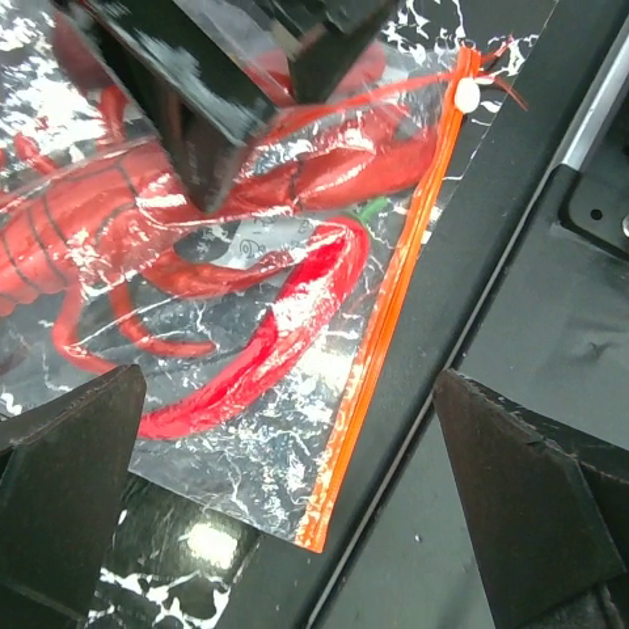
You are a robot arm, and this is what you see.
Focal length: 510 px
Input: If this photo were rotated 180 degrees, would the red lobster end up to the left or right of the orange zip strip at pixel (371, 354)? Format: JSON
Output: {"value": "right"}
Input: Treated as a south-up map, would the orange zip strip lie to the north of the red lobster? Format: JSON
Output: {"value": "yes"}
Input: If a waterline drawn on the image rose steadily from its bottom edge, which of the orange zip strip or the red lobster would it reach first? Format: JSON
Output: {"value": "the orange zip strip"}
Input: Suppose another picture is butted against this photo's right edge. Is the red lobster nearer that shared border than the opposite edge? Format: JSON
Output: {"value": "no"}
